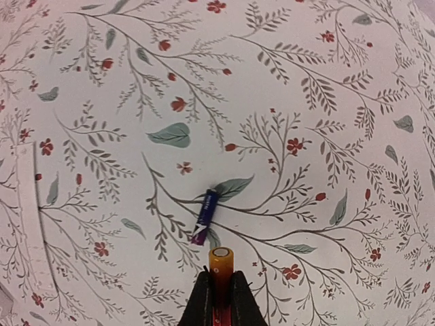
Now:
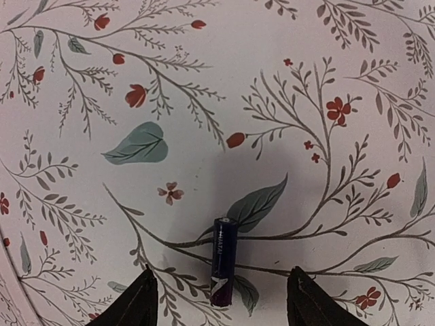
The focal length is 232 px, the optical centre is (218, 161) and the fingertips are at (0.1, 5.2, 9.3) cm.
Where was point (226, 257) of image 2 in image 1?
[208, 212]
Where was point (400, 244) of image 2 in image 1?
[319, 240]
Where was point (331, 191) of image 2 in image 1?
[278, 191]
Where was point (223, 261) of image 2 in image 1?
[206, 215]
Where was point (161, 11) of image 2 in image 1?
[206, 54]
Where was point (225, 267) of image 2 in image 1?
[207, 218]
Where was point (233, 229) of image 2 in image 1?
[216, 197]
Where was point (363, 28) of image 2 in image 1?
[328, 99]
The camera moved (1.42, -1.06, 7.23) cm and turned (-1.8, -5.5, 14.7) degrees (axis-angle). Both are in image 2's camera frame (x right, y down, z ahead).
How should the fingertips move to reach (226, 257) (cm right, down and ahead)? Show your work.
Same point in image 1: (208, 212)
Lens distortion: small
Corrected for the turn = (208, 212) rotated by (1.8, 5.5, -14.7) degrees = (242, 203)
Disparity in y = 203 - 257 = -54 px
Pixels from centre = 203 - 161 = 42 px
Depth = (focal length * move down - pixels from centre * move ahead) / disparity = (232 * (-1.06) - 42 * 7.23) / (-54) = (-245.92 - 303.66) / (-54) = -549.58 / (-54) = 10.2 cm
Right of the camera ~ 0.3 cm
Down from the camera ~ 4.5 cm
From the fingertips = (right, down, depth) - fingertips = (0.3, 4.5, 10.2) - (0.1, 5.2, 9.3) = (0.2, -0.7, 0.9) cm
Would closing now pinch that exact spot? maybe
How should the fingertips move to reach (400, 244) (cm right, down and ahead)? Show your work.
Same point in image 1: (319, 240)
Lens distortion: too large to triangulate
Estimated depth ~ 9.5 cm
Right of the camera ~ 10.1 cm
Down from the camera ~ 4.6 cm
From the fingertips = (right, down, depth) - fingertips = (10.1, 4.6, 9.5) - (0.1, 5.2, 9.3) = (10.0, -0.6, 0.2) cm
Would closing now pinch that exact spot? no
